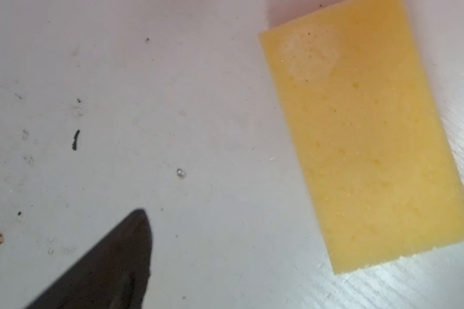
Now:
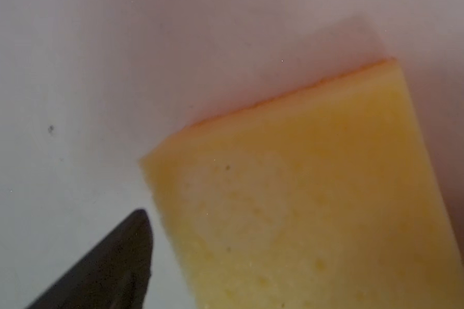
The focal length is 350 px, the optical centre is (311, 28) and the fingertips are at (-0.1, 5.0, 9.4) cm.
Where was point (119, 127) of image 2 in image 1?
[193, 35]
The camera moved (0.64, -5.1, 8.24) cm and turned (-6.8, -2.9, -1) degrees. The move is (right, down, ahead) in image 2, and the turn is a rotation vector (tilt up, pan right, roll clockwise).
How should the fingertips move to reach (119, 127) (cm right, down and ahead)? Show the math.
Match in image 1: (193, 35)
Lens distortion: small
Corrected for the turn = (193, 35) rotated by (6.8, 2.9, 1) degrees = (212, -8)
Shift in y = -8 - 127 = -135 px
Pixels from centre = -8 - 28 = -36 px
Depth = (focal length * move down - pixels from centre * move ahead) / shift = (350 * (-5.1) - (-36) * 8.24) / (-135) = (-1785 - (-296.64)) / (-135) = -1488.36 / (-135) = 11.0 cm
Right of the camera ~ -6.0 cm
Down from the camera ~ 2.9 cm
From the fingertips = (right, down, depth) - fingertips = (-6.0, 2.9, 11.0) - (-0.1, 5.0, 9.4) = (-5.9, -2.1, 1.6) cm
If I closed now, would that point be between the fingertips? no
